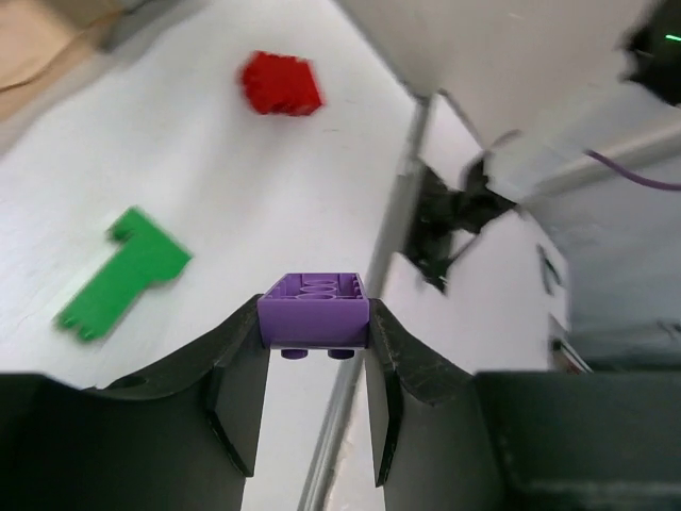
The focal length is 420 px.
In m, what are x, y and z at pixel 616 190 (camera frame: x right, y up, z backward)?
(0.636, 0.156, -0.925)

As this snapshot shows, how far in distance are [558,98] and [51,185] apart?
80.7 cm

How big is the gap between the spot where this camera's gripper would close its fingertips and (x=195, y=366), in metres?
0.069

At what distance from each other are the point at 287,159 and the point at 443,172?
353 mm

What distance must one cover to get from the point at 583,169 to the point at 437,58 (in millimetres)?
385

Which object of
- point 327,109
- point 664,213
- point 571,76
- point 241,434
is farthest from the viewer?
point 664,213

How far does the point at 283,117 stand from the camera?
51.9cm

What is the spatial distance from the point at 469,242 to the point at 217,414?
2.346 ft

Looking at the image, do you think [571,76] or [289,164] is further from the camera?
[571,76]

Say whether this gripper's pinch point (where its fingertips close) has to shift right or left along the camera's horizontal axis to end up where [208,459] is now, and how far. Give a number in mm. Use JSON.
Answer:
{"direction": "left", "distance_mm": 17}

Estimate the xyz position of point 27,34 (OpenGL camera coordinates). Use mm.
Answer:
(-251, 185, -340)

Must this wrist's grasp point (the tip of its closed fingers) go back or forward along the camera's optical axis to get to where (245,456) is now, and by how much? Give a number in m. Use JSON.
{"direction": "back", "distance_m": 0.045}

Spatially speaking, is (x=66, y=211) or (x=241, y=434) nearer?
(x=241, y=434)

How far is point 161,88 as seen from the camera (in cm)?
41.2

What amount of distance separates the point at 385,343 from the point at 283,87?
44.7cm

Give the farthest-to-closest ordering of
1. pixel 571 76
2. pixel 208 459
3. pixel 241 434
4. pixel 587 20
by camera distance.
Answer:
pixel 571 76
pixel 587 20
pixel 241 434
pixel 208 459

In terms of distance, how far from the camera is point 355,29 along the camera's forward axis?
2.230 ft

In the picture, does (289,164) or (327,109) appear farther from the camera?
(327,109)

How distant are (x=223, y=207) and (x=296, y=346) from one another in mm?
332

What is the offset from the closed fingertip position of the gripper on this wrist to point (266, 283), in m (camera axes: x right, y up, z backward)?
(-0.064, -0.009, -0.292)

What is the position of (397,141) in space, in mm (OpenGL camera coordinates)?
(106, 194, -682)

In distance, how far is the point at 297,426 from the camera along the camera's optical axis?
42.6cm

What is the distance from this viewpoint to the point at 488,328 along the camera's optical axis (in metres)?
0.733

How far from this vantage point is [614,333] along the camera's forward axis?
241.1cm

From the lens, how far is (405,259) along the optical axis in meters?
0.609

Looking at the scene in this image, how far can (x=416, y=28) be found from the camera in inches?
28.94

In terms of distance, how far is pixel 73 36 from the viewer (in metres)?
0.360
